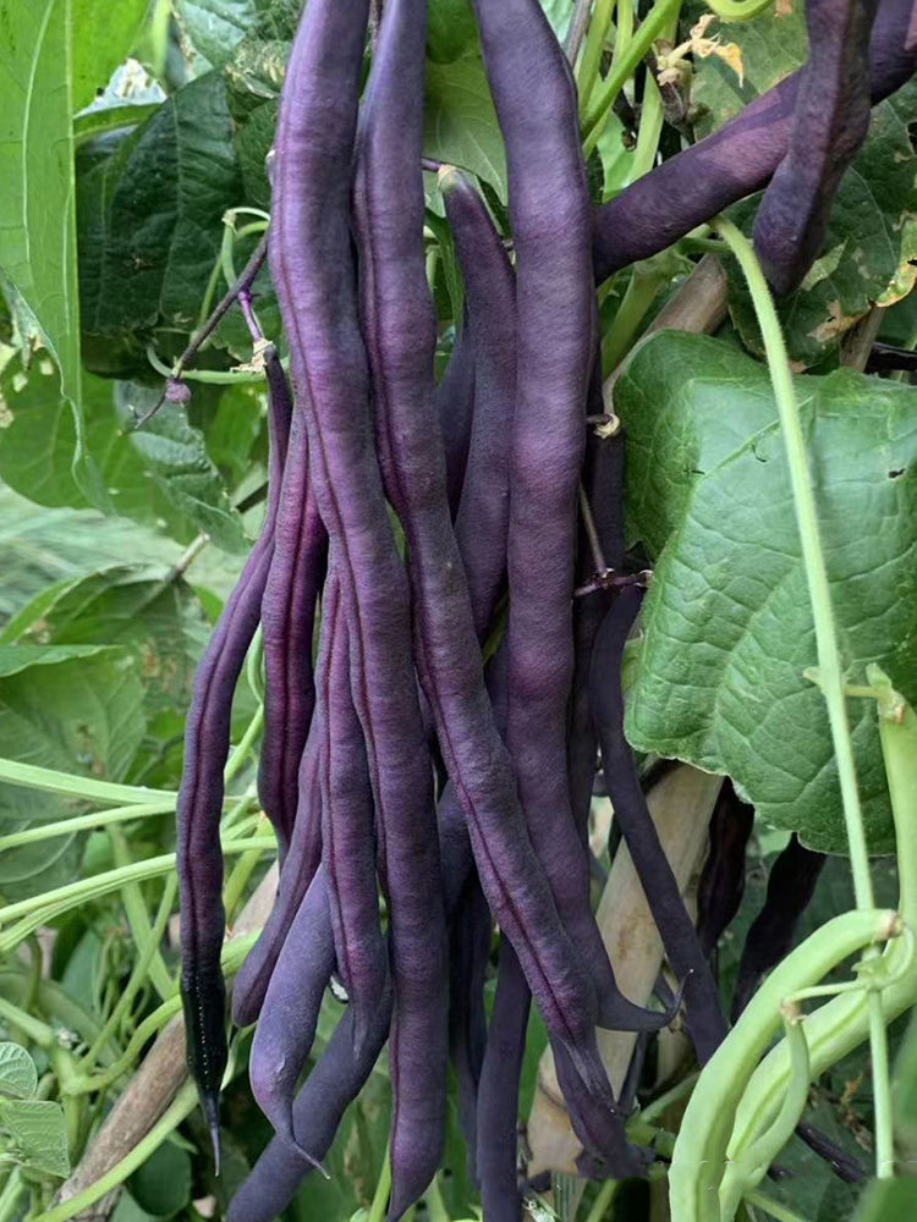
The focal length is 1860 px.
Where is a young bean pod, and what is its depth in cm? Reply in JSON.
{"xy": [207, 785], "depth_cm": 36.8}
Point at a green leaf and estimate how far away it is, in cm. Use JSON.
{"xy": [157, 214], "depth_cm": 45.8}
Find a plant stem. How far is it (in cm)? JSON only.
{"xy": [825, 660], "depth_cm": 30.4}
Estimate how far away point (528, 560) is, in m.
0.326
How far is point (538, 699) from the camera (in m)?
0.333
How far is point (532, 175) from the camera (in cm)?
31.0
